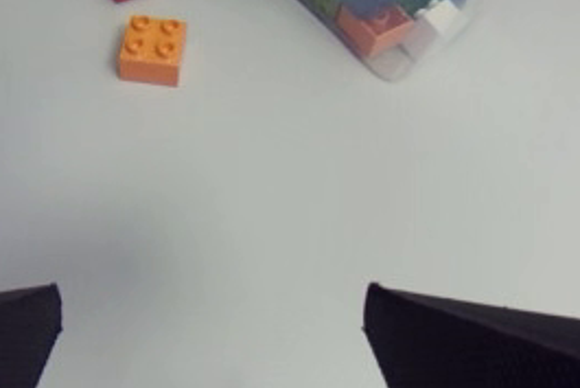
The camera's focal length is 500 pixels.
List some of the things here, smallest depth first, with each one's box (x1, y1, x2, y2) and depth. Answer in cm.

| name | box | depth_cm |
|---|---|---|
| orange toy brick | [118, 15, 186, 88] | 25.3 |
| orange toy brick | [337, 4, 414, 59] | 26.2 |

